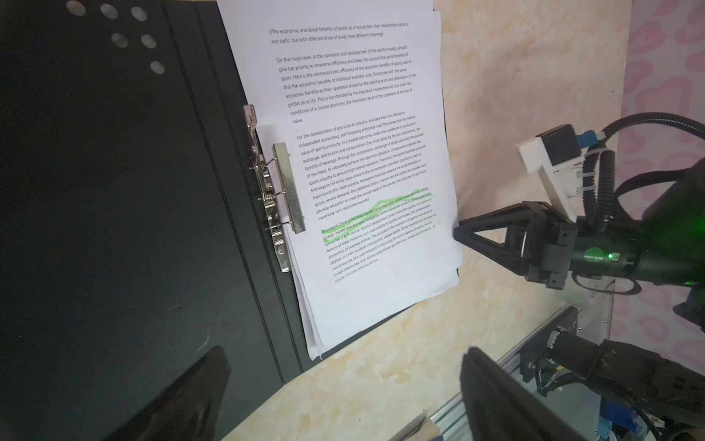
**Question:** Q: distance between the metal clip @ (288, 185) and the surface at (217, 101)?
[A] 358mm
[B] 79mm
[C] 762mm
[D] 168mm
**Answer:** B

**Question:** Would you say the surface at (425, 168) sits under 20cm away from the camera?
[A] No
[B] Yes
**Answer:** A

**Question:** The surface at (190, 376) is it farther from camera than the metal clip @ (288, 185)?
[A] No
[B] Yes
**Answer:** A

